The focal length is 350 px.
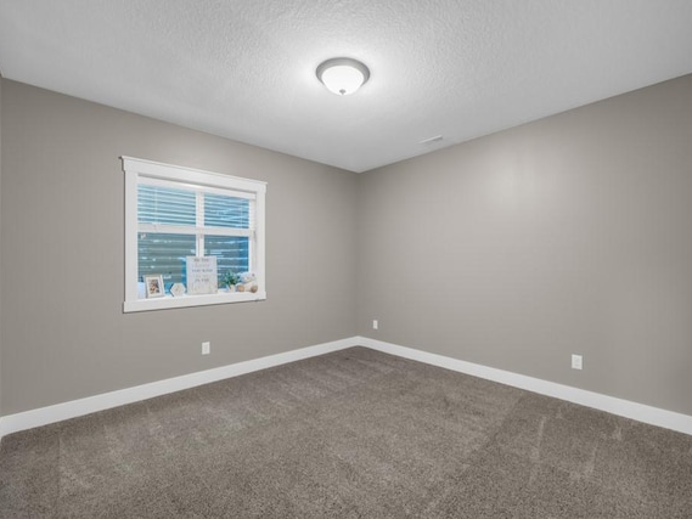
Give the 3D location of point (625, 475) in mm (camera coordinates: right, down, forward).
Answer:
(1566, 1210, 1887)

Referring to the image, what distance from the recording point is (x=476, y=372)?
11.6 feet

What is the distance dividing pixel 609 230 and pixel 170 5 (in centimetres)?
329

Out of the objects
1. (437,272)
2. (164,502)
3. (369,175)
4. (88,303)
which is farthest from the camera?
(369,175)

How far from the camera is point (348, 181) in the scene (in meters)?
4.85

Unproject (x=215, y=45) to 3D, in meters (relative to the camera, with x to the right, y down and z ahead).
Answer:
(-0.78, -1.29, 2.11)

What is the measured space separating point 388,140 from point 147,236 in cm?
254

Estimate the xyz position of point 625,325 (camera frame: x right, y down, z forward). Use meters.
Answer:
(2.16, 0.50, 2.60)

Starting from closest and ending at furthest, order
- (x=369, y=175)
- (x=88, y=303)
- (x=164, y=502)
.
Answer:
(x=164, y=502)
(x=88, y=303)
(x=369, y=175)

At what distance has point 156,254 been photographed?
3.31 m

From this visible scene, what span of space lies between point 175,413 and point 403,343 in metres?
2.58

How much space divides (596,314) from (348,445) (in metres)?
2.21

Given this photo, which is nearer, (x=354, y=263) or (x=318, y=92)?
(x=318, y=92)

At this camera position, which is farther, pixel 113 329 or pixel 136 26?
pixel 113 329

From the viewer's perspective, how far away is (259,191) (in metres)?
3.88

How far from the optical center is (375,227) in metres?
4.69

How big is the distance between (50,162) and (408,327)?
3736 mm

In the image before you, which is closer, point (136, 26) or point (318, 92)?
point (136, 26)

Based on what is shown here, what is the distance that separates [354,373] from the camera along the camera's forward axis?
3.69m

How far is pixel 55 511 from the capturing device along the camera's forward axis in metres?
1.73

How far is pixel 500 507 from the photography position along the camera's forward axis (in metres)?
1.68

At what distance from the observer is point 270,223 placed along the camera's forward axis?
4.00 meters

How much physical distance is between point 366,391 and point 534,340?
1612mm
